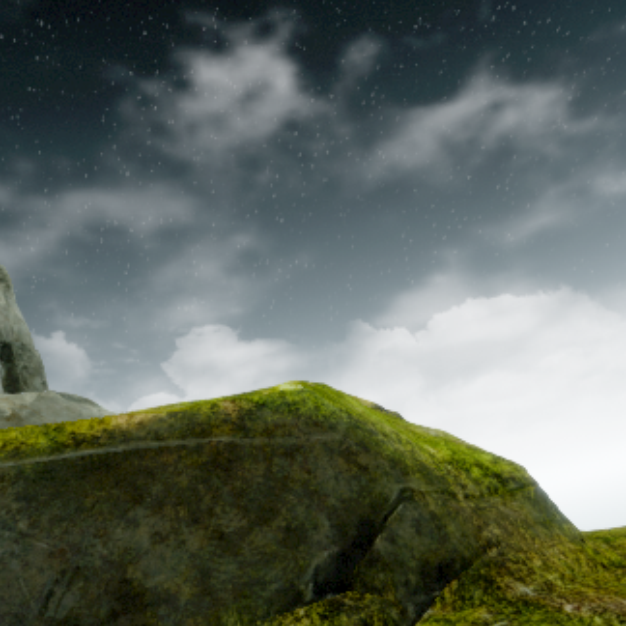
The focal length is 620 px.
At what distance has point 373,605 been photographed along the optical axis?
5.83 ft

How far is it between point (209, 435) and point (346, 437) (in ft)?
1.52

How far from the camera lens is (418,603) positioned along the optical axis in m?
1.80

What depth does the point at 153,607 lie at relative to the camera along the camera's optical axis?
1.79 metres

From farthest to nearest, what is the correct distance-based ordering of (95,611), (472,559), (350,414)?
1. (350,414)
2. (472,559)
3. (95,611)

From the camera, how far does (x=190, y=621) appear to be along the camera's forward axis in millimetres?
1772

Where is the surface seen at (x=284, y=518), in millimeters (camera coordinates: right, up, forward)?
(-69, -649, 1968)

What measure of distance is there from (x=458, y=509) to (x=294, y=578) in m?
0.61

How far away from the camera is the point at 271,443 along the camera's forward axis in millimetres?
2118

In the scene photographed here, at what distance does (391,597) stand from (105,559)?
821mm

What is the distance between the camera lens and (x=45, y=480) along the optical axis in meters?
1.96

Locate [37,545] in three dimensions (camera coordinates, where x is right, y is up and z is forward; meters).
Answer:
(-0.74, -0.65, 1.86)

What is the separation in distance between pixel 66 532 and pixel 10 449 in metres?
0.33

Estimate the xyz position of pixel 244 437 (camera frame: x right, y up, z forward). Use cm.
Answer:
(-21, -42, 212)

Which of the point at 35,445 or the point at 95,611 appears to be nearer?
the point at 95,611

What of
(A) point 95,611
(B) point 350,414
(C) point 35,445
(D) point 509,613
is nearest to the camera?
(D) point 509,613

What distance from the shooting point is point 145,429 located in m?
2.12

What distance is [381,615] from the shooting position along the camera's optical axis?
5.72ft

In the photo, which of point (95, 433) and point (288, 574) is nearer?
point (288, 574)

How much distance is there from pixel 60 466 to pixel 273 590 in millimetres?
731

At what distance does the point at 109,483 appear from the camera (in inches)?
77.5

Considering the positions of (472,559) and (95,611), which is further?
(472,559)

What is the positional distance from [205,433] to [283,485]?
12.2 inches
